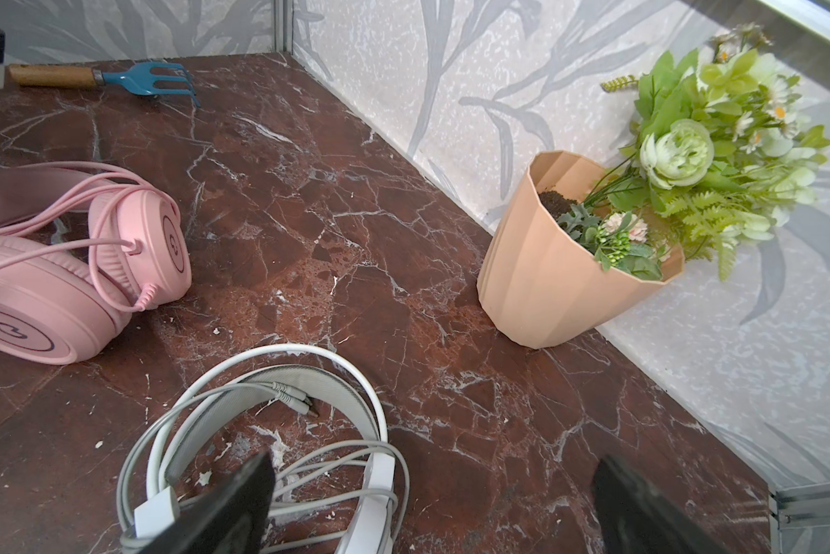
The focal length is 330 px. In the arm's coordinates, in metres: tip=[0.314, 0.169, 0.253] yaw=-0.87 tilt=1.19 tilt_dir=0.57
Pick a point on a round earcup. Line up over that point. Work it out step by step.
Round earcup: pixel (46, 318)
Spot straight below the gripper: (351, 528)
Offset right in the picture ≈ -0.226 m
Offset up in the picture ≈ 0.108 m
Picture right, in the arm's axes = (cos(yaw), sin(yaw)) = (cos(-0.87), sin(-0.87)) = (0.645, -0.764)
Picture up, in the arm's axes = (-sin(yaw), cos(yaw)) = (0.764, 0.645)
Move = offset right × picture right + offset up × picture up = -0.226 × (0.645, -0.764) + 0.108 × (0.764, 0.645) = (-0.063, 0.242) m
New position = tip + move = (0.314, 0.169) + (-0.063, 0.242) = (0.251, 0.411) m
Length of the move = √((-0.063)² + 0.242²) = 0.250 m
Lined up to begin with (within 0.02 m)? 0.250 ≥ 0.02, so no
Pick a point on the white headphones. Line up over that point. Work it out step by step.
White headphones: pixel (294, 382)
Spot straight below the gripper: (351, 528)
Offset right in the picture ≈ -0.060 m
Offset up in the picture ≈ 0.108 m
Picture right, in the arm's axes = (cos(yaw), sin(yaw)) = (cos(-0.87), sin(-0.87)) = (0.645, -0.764)
Picture up, in the arm's axes = (-sin(yaw), cos(yaw)) = (0.764, 0.645)
Move = offset right × picture right + offset up × picture up = -0.060 × (0.645, -0.764) + 0.108 × (0.764, 0.645) = (0.044, 0.115) m
New position = tip + move = (0.314, 0.169) + (0.044, 0.115) = (0.358, 0.284) m
Length of the move = √(0.044² + 0.115²) = 0.123 m
Lined up to begin with (within 0.02 m)? 0.123 ≥ 0.02, so no
